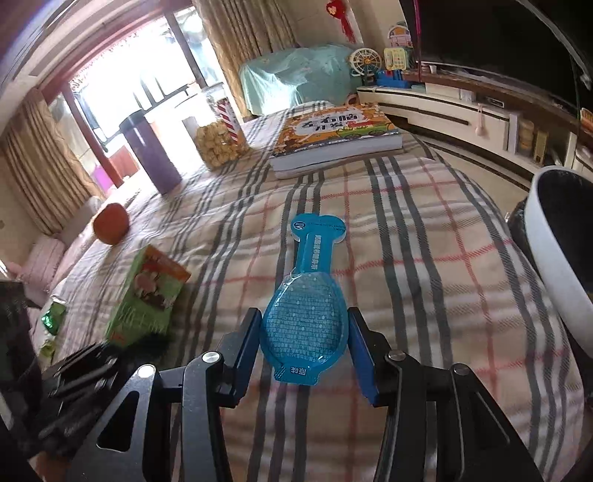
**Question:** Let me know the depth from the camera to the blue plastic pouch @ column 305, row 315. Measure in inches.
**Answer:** Somewhere near 4.2 in.

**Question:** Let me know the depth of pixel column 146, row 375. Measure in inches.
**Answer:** Somewhere near 2.3 in.

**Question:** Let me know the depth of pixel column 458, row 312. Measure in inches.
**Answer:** Somewhere near 3.9 in.

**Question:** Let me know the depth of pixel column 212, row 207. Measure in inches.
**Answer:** Somewhere near 10.9 in.

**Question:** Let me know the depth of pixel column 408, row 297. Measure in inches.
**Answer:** Somewhere near 4.7 in.

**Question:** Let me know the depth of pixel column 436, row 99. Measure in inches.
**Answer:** Somewhere near 35.8 in.

